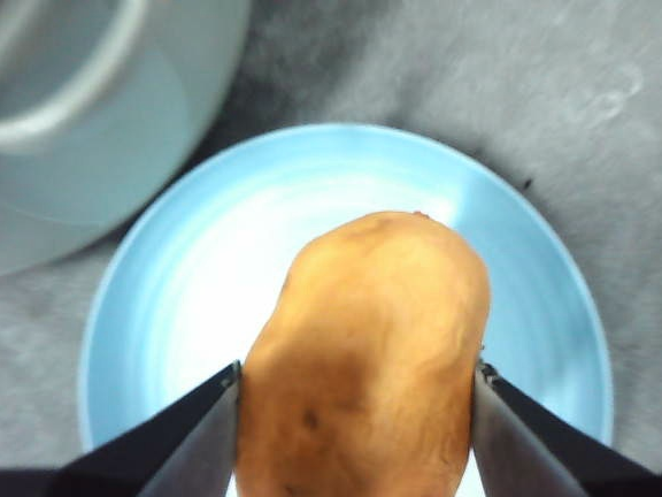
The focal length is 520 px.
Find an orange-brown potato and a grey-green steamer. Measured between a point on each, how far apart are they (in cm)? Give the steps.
Orange-brown potato: pixel (363, 367), depth ≈ 10.9 cm
Grey-green steamer: pixel (70, 128), depth ≈ 11.5 cm
Gap in the image plane ≈ 8.3 cm
Depth gap = 11.5 - 10.9 = 0.6 cm
Straight-line distance = √(gap in the image plane² + depth gap²) = √(8.3² + 0.6²) = 8.3 cm
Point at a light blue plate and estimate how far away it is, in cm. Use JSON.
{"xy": [185, 277], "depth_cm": 22.8}
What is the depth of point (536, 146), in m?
0.214
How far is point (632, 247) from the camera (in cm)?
20.5
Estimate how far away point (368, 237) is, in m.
0.123
